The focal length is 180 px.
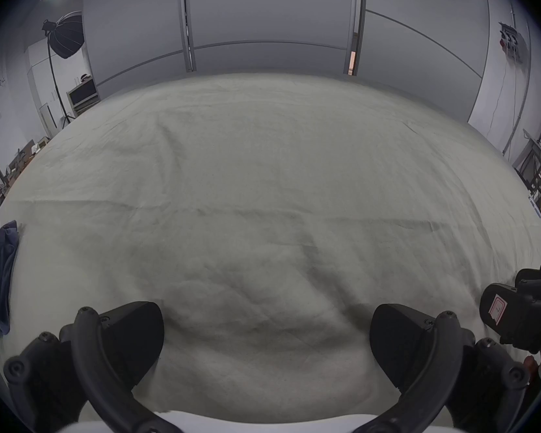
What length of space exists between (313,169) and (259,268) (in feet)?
0.291

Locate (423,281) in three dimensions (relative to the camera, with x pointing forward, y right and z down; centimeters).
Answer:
(8.5, 9.5, 4.1)

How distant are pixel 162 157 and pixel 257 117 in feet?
0.383

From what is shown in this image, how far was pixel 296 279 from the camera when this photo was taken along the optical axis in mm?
89

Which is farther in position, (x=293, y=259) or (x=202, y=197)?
(x=202, y=197)

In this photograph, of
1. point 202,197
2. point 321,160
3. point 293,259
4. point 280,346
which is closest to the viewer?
point 280,346

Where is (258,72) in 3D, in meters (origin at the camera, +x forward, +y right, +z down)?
(0.446, -0.035, -0.435)

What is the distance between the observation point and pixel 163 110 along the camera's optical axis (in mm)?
239

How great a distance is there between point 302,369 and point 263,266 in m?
0.055

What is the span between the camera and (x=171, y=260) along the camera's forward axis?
0.304 feet

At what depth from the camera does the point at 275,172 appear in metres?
0.136

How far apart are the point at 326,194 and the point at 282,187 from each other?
0.102 ft

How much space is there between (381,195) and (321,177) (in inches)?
1.96

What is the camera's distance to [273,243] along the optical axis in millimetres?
101

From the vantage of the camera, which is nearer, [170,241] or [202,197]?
[170,241]

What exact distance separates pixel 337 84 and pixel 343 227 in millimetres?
440

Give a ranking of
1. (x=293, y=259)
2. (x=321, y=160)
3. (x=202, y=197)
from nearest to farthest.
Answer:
(x=293, y=259)
(x=202, y=197)
(x=321, y=160)

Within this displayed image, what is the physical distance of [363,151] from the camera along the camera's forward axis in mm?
161

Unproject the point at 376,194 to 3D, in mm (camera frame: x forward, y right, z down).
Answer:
(126, 82, -17)

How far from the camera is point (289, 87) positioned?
299mm

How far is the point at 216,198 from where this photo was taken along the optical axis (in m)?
0.120

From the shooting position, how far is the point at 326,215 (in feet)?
0.372

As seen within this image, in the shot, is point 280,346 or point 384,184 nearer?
point 280,346
